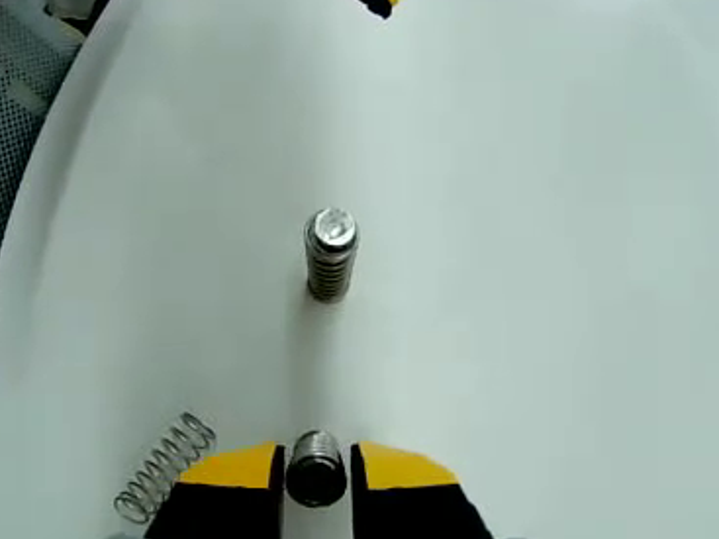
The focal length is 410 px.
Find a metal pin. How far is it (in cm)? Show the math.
Position in the image: (334, 228)
Edge pixels: (306, 254), (355, 254)
Size in pixels = 355 - 306 = 49 px
Actual size ~ 1.5 cm
Distance = focal length * actual size / size in pixels = 410 * 1.5 / 49 = 12.6 cm
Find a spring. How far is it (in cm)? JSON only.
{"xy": [189, 438], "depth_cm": 14.4}
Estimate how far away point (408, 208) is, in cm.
18.2
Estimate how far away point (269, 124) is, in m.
0.197
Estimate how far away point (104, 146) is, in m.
0.193
